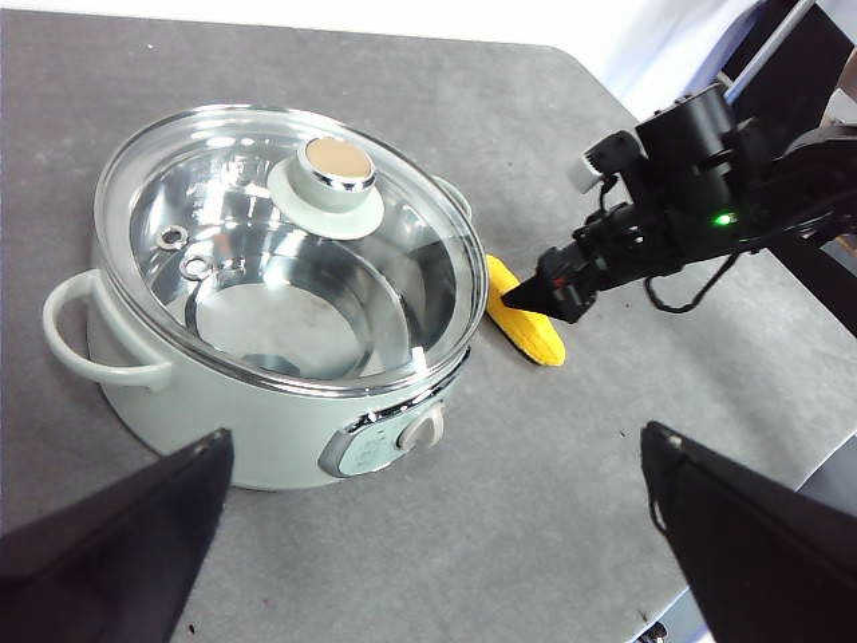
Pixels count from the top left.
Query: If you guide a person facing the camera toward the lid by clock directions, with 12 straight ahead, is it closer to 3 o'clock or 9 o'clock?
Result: 3 o'clock
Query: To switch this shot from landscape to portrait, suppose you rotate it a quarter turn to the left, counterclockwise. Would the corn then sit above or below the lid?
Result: Above
